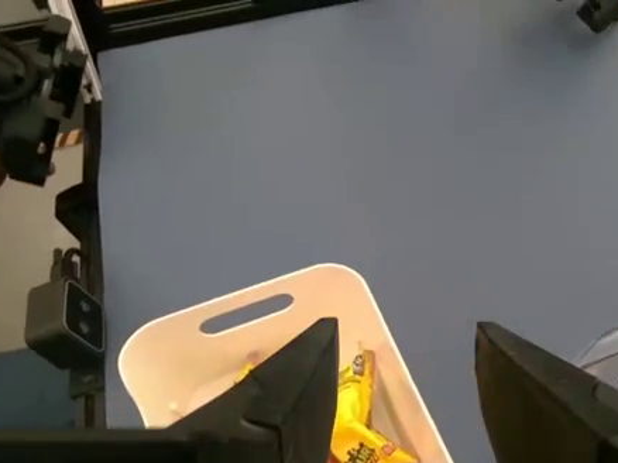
Operator: Scanning sideways across the image, starting from which edge, left or right, would the white tray at x=179, y=346 turn up later?
Robot: Right.
Operator: A person stands in front of the camera, facing it. Which of their hands, left or right, is nearer to the white tray at x=179, y=346?
Robot: Right.
